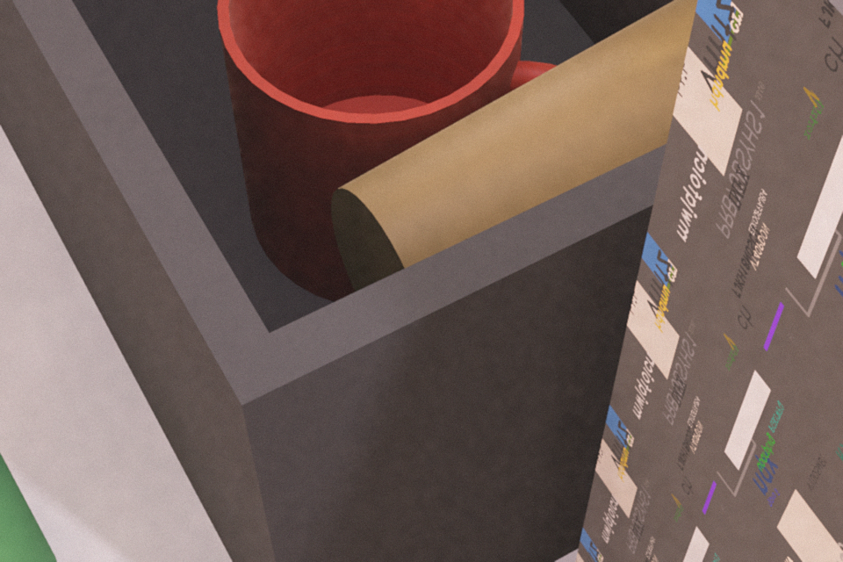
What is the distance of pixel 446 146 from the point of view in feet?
1.201

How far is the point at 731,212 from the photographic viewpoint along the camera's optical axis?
0.223 meters

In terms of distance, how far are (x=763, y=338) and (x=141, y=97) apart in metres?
0.332

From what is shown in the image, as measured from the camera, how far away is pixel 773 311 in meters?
0.224

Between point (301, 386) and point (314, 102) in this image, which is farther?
point (314, 102)

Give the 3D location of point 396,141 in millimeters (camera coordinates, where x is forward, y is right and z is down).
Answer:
(408, -7, -36)

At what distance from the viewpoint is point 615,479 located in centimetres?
31.9

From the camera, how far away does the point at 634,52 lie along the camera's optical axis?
1.234 feet

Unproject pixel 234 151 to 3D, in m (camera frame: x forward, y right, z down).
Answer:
(0.510, -0.061, -0.042)

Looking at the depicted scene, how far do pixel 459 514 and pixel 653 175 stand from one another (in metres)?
0.110

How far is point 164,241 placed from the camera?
292 mm

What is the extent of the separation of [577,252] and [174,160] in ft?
0.795

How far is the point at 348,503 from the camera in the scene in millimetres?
331

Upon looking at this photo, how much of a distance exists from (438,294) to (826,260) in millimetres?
95

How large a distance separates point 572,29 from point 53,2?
0.252 m

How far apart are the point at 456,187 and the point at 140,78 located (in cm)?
20.4

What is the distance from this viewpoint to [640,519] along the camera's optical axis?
1.036ft

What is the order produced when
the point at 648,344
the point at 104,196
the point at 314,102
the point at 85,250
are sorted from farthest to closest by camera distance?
the point at 314,102 → the point at 85,250 → the point at 104,196 → the point at 648,344

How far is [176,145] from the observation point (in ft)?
1.678

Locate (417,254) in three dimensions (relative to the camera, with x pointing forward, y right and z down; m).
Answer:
(0.351, -0.001, -0.006)

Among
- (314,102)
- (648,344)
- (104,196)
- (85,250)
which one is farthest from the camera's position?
(314,102)

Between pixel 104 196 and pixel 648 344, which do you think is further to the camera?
pixel 104 196
